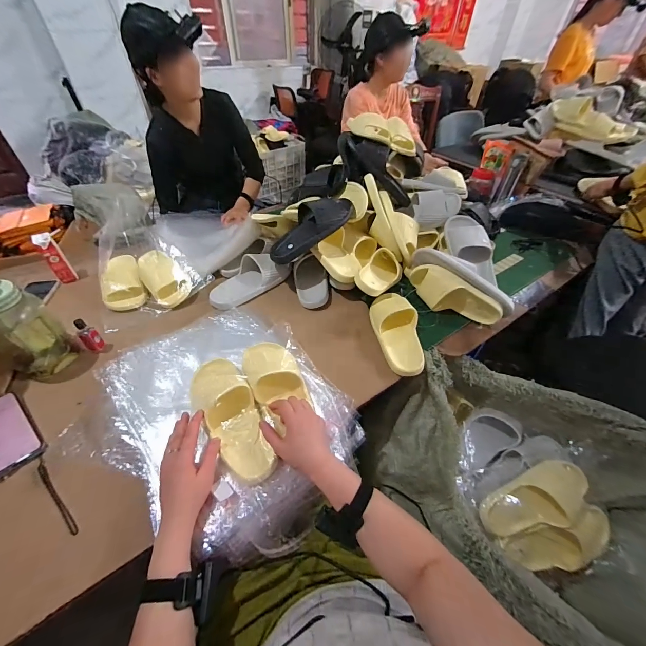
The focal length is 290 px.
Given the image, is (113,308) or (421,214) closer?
(113,308)

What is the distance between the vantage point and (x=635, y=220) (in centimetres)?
101.4

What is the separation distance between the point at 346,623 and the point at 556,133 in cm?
219.4

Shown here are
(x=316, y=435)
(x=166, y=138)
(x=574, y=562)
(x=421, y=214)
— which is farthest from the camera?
(x=166, y=138)

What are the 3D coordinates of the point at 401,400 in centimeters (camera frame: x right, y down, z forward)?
(19.5, 19.2, 71.6)

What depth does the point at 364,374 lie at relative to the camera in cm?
65.6

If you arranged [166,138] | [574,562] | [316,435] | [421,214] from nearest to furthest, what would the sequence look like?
[316,435] < [574,562] < [421,214] < [166,138]

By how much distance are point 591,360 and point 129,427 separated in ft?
5.487

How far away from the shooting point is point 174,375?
610mm

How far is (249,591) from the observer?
0.458 m

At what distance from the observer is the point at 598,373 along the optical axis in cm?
123.9

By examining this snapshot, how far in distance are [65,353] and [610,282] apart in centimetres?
173.8

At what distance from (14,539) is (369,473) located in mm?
644

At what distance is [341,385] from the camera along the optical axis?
0.636 m

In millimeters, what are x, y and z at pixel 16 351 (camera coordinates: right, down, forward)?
(-624, 58, 591)

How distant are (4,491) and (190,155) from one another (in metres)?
1.317

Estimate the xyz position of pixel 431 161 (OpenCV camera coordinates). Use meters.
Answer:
(0.522, -0.776, 1.393)

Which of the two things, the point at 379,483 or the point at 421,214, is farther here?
the point at 421,214

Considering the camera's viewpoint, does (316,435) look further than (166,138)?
No

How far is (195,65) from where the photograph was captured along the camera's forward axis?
1.009m

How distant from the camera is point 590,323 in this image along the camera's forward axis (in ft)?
3.943

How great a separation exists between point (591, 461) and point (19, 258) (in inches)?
93.41

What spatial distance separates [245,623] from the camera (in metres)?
0.442
